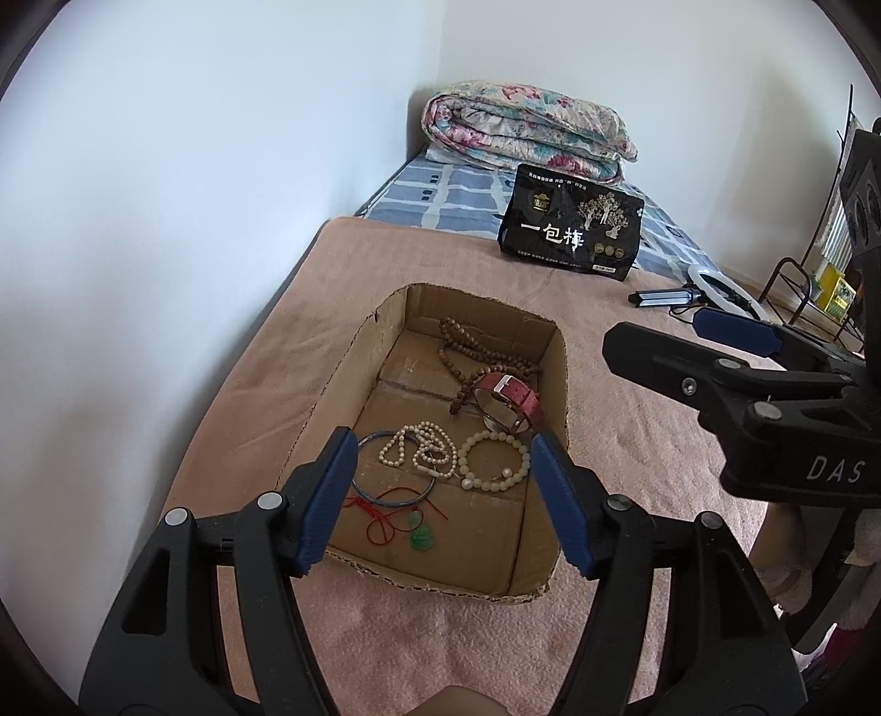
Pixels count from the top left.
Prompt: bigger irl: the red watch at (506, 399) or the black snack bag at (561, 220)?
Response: The black snack bag.

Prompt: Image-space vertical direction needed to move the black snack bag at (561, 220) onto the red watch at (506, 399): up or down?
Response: Down.

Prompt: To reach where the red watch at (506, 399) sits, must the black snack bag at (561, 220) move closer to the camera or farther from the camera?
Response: Closer.

